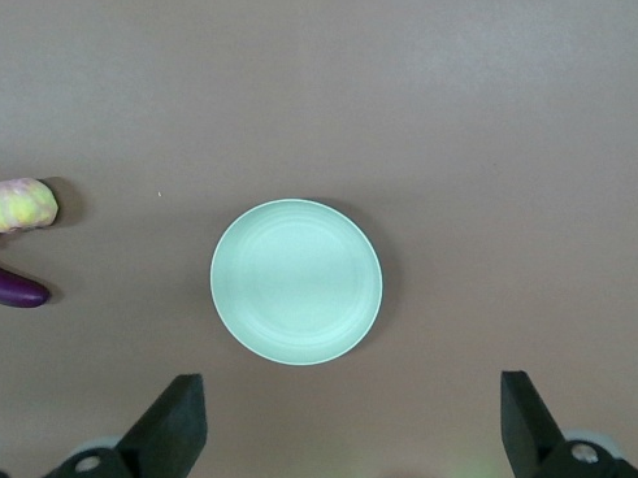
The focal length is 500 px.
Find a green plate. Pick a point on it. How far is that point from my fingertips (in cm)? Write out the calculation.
Where the fingertips would meet: at (353, 381), depth: about 16.4 cm
Green plate: at (295, 270), depth: about 66.3 cm
Forward = object depth - fingertip depth = 66.3 - 16.4 = 49.9 cm
Right of the fingertips: about -10.9 cm
Down from the fingertips: about 3.6 cm
Total distance = sqrt(forward^2 + right^2 + down^2) = sqrt(49.9^2 + (-10.9)^2 + 3.6^2) = 51.2 cm
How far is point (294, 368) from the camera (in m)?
0.694
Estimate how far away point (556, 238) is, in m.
0.647
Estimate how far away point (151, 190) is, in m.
0.663
